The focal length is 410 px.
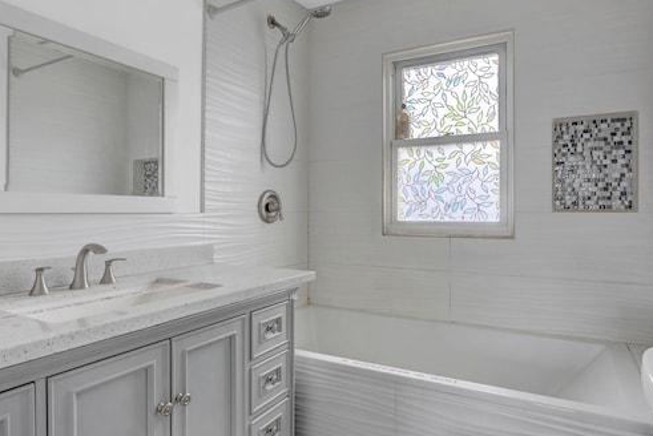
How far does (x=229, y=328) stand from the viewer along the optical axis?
4.42ft

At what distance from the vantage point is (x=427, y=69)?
2.48 metres

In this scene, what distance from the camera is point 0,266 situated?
1337mm

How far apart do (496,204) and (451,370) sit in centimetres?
97

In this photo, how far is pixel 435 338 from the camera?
91.3 inches

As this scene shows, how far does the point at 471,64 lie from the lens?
7.70 ft

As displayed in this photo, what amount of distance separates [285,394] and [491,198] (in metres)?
1.51

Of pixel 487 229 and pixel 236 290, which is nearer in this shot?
pixel 236 290

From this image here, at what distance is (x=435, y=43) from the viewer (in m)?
2.38

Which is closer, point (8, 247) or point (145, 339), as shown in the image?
point (145, 339)

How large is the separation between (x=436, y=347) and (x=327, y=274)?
0.86m

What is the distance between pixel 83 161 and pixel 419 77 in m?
1.88

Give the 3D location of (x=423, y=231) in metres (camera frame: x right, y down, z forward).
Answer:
(0.60, 0.09, 2.45)

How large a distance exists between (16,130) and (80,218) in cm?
35

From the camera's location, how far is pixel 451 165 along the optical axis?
239 centimetres

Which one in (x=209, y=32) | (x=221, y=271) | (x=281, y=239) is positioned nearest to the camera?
(x=221, y=271)

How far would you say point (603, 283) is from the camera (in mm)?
1950

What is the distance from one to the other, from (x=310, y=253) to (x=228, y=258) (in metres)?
0.76

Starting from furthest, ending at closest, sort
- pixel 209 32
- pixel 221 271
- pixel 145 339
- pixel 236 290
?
pixel 209 32
pixel 221 271
pixel 236 290
pixel 145 339

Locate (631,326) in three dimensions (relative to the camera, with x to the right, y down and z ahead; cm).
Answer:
(150, 54, 189)

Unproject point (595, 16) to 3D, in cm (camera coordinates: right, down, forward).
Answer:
(137, -102, 193)

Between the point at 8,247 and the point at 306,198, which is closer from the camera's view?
the point at 8,247

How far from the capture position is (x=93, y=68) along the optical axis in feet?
5.21
